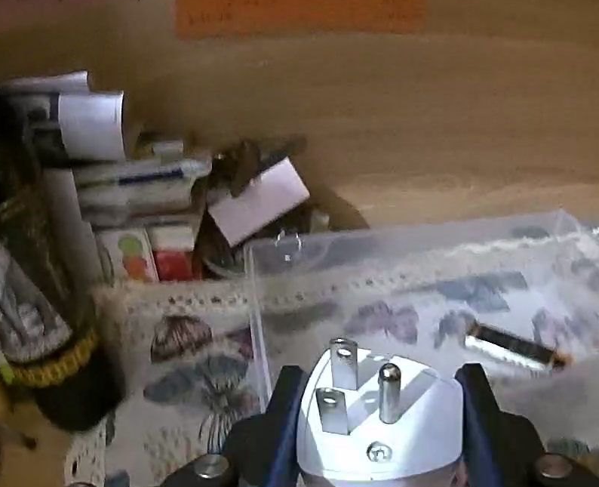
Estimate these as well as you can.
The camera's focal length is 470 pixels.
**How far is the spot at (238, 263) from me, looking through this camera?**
13.6 inches.

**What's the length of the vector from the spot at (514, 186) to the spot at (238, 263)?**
11.9 inches.

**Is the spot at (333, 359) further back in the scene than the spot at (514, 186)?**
No.

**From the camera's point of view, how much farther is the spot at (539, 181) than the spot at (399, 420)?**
14.1 inches.

